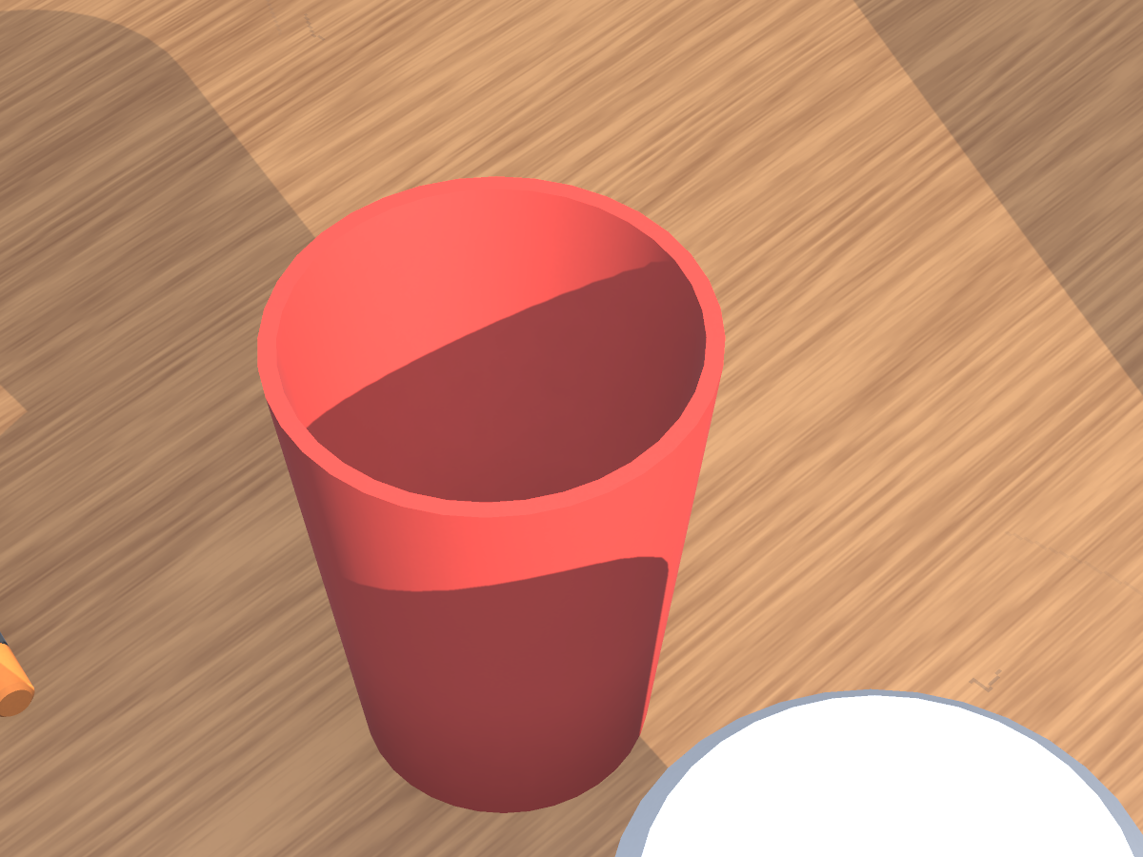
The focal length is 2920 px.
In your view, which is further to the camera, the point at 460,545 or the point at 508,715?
the point at 508,715

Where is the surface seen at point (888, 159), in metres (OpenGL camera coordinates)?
(0.068, 0.058, -0.631)

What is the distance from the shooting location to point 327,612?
0.55 metres

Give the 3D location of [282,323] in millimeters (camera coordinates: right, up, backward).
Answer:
(-46, 17, -470)

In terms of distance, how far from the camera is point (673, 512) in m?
0.47

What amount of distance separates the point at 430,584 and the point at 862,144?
21.3 centimetres

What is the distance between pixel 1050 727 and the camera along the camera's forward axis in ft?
1.74

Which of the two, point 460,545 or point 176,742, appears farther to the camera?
point 176,742

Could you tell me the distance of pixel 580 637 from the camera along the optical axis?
476 millimetres

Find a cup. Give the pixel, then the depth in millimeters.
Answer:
(488, 404), 519 millimeters

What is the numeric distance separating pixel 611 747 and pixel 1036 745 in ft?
0.44

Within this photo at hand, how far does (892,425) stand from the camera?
580mm

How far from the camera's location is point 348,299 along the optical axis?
48.9 centimetres

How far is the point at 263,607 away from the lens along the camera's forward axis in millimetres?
551

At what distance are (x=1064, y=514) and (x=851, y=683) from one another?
0.194ft

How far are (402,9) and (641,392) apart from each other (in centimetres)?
19.3

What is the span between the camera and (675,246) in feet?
1.57

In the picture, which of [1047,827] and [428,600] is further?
[428,600]
